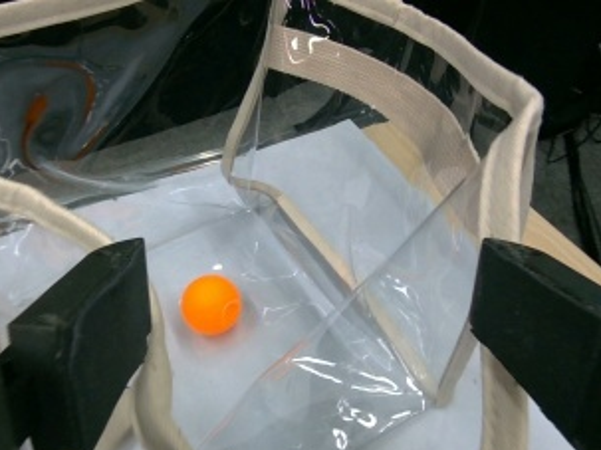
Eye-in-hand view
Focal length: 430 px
Suppose the arm on whichever side of the frame is closer handles the orange ball. Is that the left-side arm? yes
With x increasing rightward, is the step dx from the image centre to the orange ball positive? no
